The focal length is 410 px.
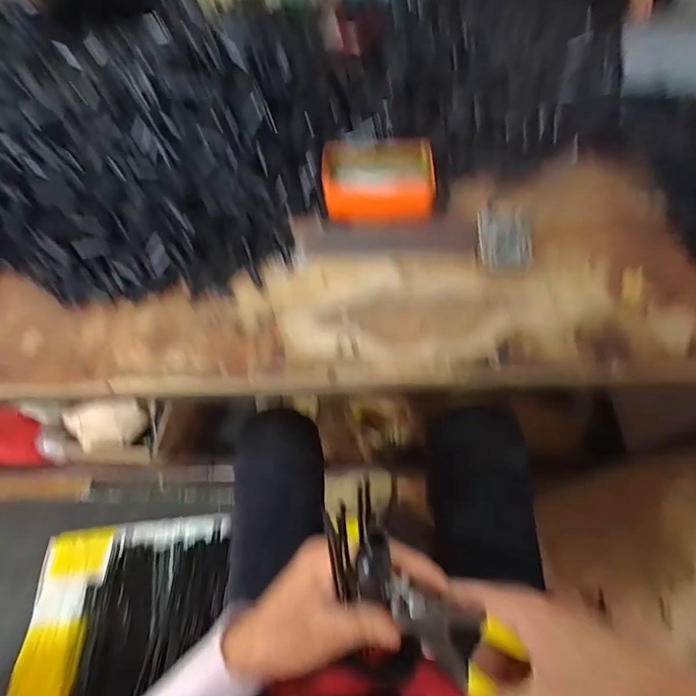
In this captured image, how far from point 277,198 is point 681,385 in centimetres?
51.6

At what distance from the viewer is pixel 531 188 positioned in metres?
0.55

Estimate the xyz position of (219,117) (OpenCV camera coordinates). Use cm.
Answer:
(-18.2, -32.5, 57.0)

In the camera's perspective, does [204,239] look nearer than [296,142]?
Yes

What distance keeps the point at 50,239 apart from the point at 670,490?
89.2 centimetres

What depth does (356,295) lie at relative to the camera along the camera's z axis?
19.90 inches

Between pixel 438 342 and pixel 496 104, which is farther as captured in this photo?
pixel 496 104

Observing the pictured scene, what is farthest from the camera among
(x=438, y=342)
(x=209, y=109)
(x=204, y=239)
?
(x=209, y=109)

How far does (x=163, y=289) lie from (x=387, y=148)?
1.165 ft

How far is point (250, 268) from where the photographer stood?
520mm

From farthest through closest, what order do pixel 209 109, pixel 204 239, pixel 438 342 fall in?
pixel 209 109 > pixel 204 239 > pixel 438 342

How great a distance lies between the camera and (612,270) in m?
0.50

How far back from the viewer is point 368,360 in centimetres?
46.8

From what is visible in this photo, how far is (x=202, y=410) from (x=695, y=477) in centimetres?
97.2

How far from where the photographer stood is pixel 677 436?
2.550 ft

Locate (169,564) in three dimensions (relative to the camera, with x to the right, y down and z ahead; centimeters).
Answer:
(-45.3, 54.8, 101.0)

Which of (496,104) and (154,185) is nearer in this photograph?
(154,185)

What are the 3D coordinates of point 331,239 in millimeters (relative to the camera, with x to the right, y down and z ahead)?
(-23, -145, 546)

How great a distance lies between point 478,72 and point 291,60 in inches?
11.03

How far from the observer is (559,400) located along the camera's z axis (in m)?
1.15

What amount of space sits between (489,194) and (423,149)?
10.6cm

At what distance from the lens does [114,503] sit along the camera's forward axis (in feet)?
3.58

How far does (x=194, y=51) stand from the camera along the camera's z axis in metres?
0.59
